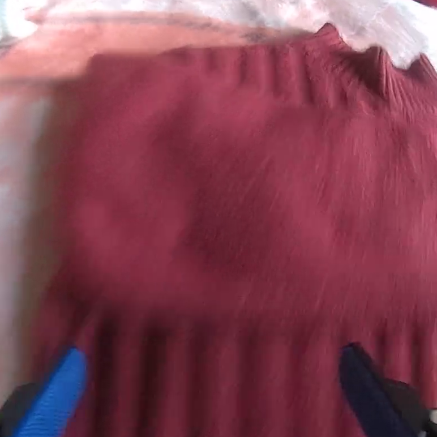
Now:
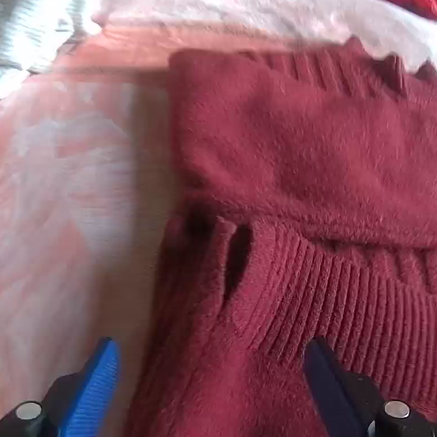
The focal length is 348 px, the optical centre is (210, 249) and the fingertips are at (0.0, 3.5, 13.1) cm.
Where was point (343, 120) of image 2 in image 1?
[290, 145]
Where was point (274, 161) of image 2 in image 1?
[185, 207]
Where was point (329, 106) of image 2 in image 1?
[275, 125]
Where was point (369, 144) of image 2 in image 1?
[324, 177]
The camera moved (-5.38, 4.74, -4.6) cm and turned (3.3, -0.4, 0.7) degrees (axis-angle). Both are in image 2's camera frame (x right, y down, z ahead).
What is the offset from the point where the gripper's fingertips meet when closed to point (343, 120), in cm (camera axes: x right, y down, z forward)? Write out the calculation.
Same point in image 1: (290, 145)
Lens distortion: too large to triangulate
Depth by eye ≈ 23.6 cm
Right of the camera ≈ 10.0 cm
Down from the camera ≈ -9.7 cm
Offset = (right, down, depth) - fingertips = (10.0, -9.7, 23.6) - (0.0, 3.5, 13.1) = (10.0, -13.2, 10.5) cm
If I closed now, would that point be between the fingertips? no
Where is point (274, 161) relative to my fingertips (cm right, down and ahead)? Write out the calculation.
Same point in image 1: (185, 207)
Lens distortion: small
With the camera's turn undone = (185, 207) rotated by (-3.3, 0.4, -0.7) degrees = (187, 228)
Shift in x = 187 - 274 = -87 px
Pixels from centre = 187 - 210 = -23 px
Depth = (focal length × move right - pixels from centre × move ahead) / shift = (348 × (-5.38) - (-23) × (-4.6)) / (-87) = (-1872.24 - 105.8) / (-87) = -1978.04 / (-87) = 22.7 cm
Right of the camera ≈ 4.3 cm
Down from the camera ≈ -6.0 cm
Offset = (right, down, depth) - fingertips = (4.3, -6.0, 22.7) - (0.0, 3.5, 13.1) = (4.3, -9.5, 9.6) cm
If I closed now, would that point be between the fingertips? no
